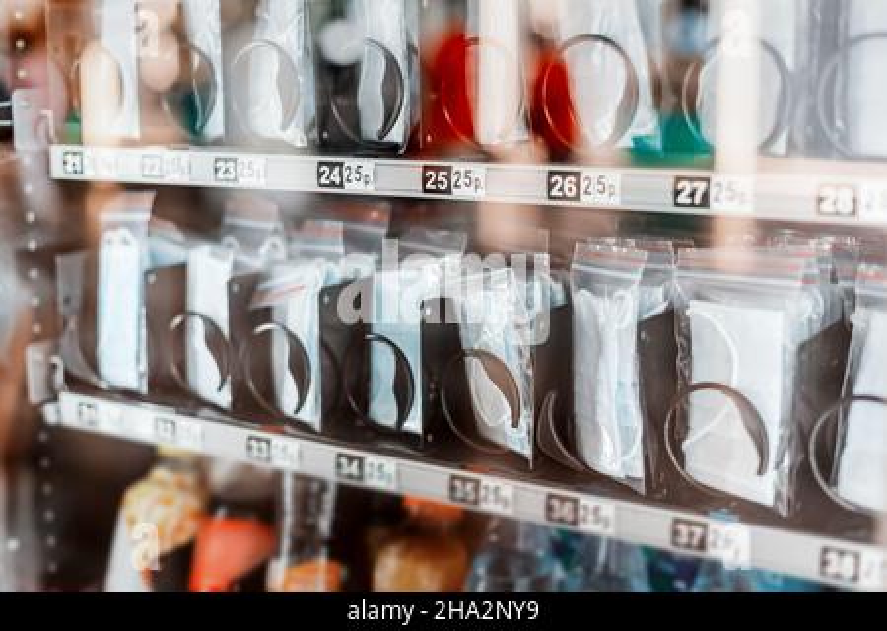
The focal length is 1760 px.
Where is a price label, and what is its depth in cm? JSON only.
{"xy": [580, 513], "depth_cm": 162.0}
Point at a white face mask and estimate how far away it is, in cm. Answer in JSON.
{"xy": [751, 377], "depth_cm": 154.2}
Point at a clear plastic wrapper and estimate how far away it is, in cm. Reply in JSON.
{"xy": [744, 367], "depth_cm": 154.7}
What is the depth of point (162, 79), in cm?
186.3
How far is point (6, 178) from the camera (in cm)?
194.7
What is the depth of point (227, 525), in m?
2.04
